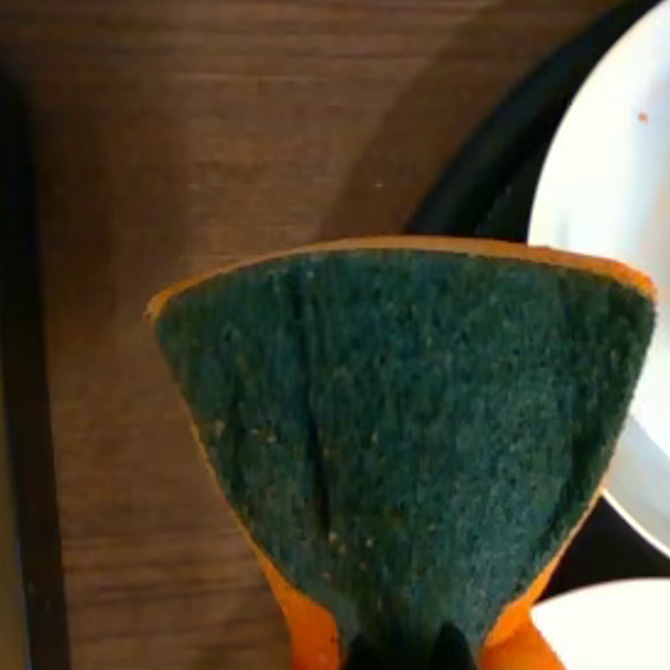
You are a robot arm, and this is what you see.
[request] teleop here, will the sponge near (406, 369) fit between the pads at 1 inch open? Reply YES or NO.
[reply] NO
